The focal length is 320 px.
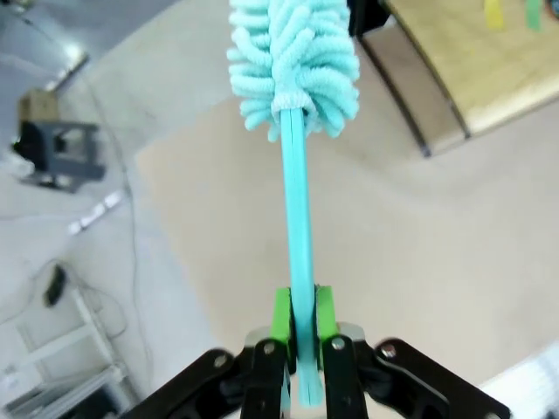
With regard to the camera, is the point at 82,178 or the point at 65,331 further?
the point at 65,331

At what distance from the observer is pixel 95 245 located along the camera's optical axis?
4.987 feet

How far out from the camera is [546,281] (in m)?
0.37

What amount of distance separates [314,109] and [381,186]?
309 millimetres

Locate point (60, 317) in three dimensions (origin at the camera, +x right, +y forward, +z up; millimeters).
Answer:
(-1439, 1617, -661)

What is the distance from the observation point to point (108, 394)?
1.39 meters

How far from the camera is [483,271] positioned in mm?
393

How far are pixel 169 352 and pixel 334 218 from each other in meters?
1.42

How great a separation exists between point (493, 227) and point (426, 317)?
0.16 m

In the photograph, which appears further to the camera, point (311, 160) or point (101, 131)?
point (101, 131)

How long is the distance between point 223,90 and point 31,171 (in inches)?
37.19

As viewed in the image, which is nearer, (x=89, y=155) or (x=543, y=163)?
(x=543, y=163)

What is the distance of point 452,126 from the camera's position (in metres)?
0.39

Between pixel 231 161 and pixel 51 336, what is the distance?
2.15 m

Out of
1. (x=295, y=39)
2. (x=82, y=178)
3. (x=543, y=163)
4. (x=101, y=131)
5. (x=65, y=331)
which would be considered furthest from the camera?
(x=65, y=331)

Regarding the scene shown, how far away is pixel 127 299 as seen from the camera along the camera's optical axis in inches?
59.03

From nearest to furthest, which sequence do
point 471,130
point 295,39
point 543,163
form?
point 295,39
point 471,130
point 543,163

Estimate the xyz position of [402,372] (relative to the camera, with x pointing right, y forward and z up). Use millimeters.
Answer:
(38, 88, -50)

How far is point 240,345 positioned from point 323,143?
327mm

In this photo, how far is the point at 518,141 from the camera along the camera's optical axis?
373 millimetres

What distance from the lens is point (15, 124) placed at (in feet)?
4.66

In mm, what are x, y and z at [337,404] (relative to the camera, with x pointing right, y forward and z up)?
(15, 75, -52)

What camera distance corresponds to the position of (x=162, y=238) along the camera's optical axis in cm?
143.6
